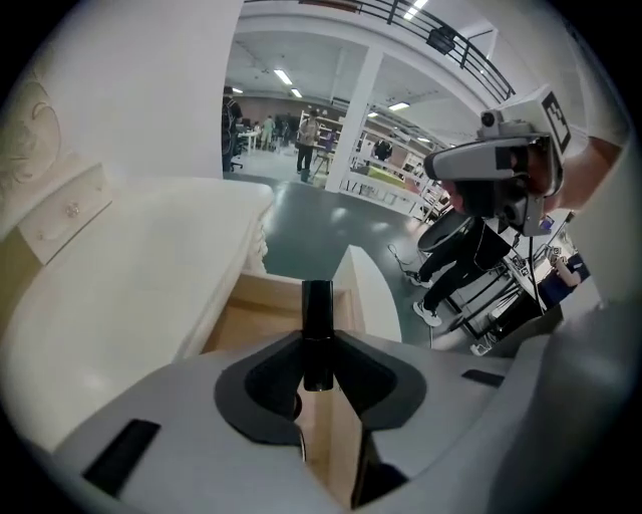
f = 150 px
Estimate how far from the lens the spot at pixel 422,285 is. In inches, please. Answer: 50.9 in
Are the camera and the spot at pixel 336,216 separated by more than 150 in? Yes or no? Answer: no
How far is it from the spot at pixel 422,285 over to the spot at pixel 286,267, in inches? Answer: 50.4 in
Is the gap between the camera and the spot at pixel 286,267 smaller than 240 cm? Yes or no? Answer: yes
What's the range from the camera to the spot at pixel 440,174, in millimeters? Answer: 99 mm
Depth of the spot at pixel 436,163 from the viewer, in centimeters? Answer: 9.6 cm
